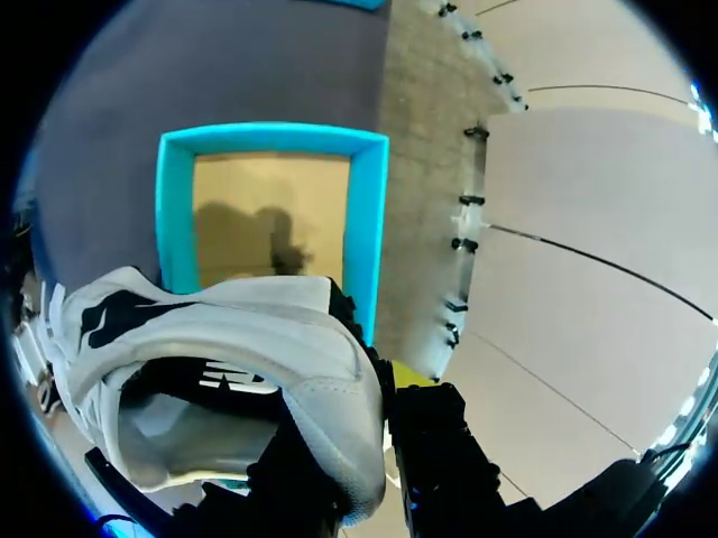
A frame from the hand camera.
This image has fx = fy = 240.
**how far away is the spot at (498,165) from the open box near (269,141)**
152.3 cm

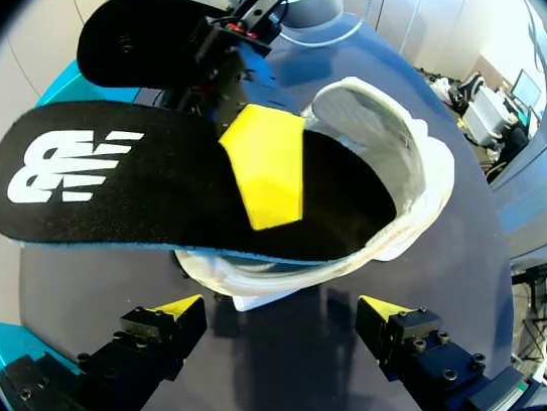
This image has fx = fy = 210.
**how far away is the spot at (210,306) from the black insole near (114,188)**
16.7 cm

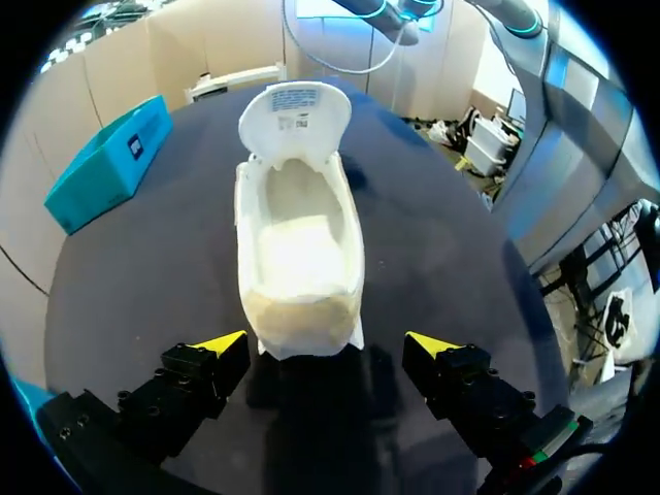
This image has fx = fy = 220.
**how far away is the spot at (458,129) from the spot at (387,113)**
232.4 cm

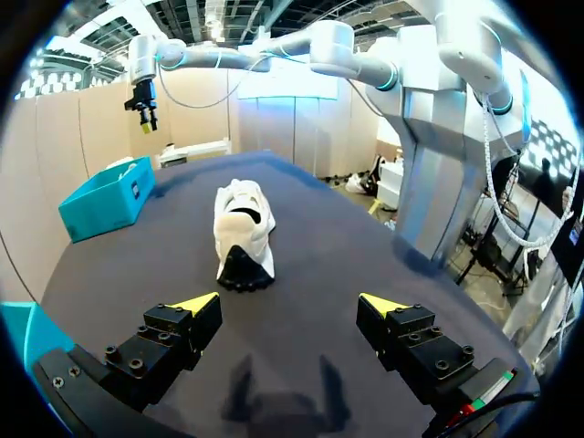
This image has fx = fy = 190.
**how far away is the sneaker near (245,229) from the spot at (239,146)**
226.9 cm

